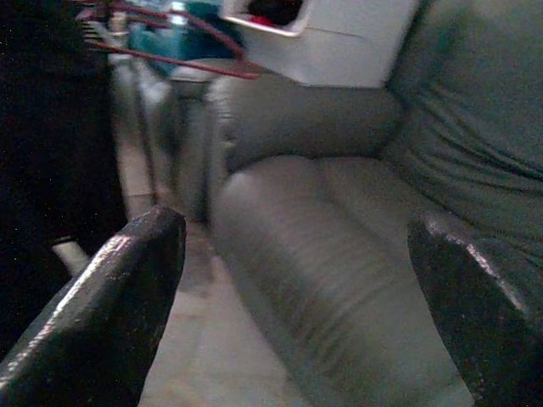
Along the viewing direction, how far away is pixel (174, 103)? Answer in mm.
In this image, the depth of pixel (174, 103) is roughly 917 mm.
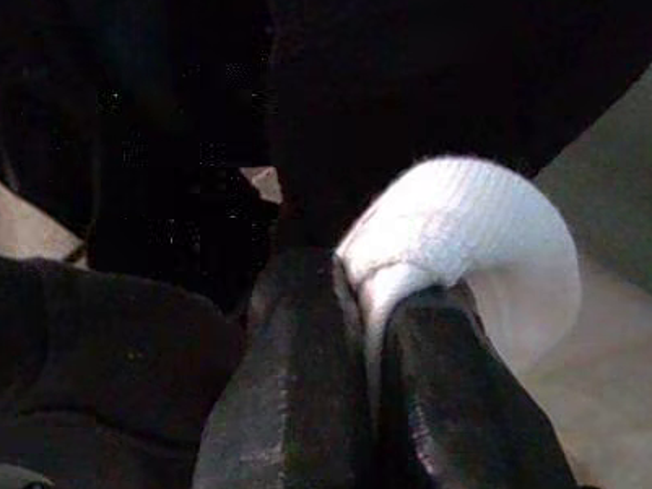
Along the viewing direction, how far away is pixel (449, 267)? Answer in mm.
In this image, the depth of pixel (449, 267) is roughly 80 mm.
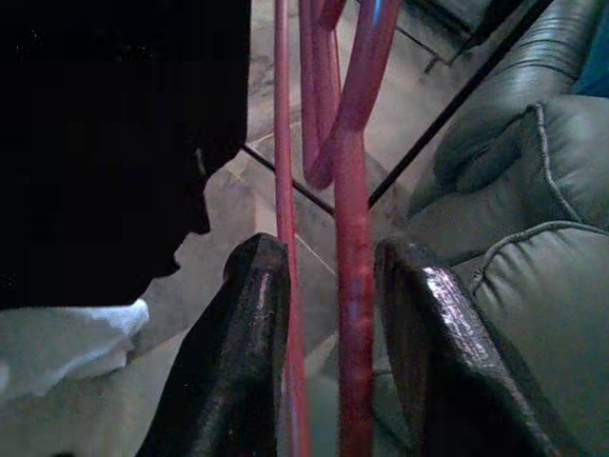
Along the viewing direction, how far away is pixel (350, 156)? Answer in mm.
In this image, the depth of pixel (350, 156) is roughly 102 mm.
